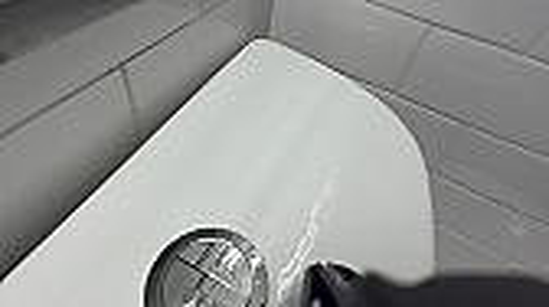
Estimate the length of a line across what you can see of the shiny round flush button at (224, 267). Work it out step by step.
Real size ~ 5.9 cm
Edges: (155, 267), (266, 267)
Apparent size = 266 - 155 = 111 px
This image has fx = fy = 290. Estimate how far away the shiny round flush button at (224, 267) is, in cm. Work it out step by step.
Depth = focal length * real size / apparent size = 290 * 5.9 / 111 = 15.4 cm
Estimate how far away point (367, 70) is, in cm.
32.7
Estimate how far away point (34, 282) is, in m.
0.15
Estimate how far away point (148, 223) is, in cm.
17.2
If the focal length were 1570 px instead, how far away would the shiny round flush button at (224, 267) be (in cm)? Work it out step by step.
Depth = focal length * real size / apparent size = 1570 * 5.9 / 111 = 83.5 cm
